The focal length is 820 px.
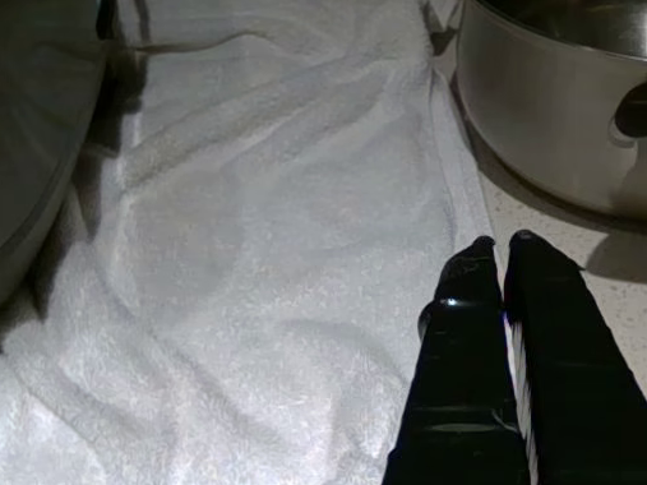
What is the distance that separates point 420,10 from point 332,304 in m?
0.274

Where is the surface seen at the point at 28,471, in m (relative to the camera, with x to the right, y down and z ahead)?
(-0.121, 0.096, 0.357)

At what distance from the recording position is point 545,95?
404mm

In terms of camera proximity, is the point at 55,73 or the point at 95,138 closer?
the point at 55,73

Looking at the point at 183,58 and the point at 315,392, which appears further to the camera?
the point at 183,58

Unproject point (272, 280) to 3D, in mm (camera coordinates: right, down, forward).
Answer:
(-25, 20, 433)

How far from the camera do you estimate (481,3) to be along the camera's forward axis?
407 millimetres

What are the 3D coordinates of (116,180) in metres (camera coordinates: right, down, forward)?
(-0.117, -0.034, 0.502)

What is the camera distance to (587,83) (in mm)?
383

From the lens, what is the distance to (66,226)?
454mm

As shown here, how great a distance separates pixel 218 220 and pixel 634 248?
0.751ft

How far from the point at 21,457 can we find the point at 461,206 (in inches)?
9.90

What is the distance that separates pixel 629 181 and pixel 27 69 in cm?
28.9

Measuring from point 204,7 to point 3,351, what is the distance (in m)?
0.320

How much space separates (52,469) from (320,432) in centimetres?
11.1

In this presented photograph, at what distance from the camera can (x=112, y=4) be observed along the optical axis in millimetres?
565

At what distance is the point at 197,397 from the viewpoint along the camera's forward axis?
37.6cm

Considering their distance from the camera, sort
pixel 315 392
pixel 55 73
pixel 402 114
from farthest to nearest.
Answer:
1. pixel 402 114
2. pixel 55 73
3. pixel 315 392

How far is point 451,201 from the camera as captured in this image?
0.463 metres

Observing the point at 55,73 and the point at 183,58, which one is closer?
the point at 55,73

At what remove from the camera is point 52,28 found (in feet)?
1.426

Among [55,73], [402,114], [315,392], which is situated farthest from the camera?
[402,114]

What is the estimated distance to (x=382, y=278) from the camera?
0.420m
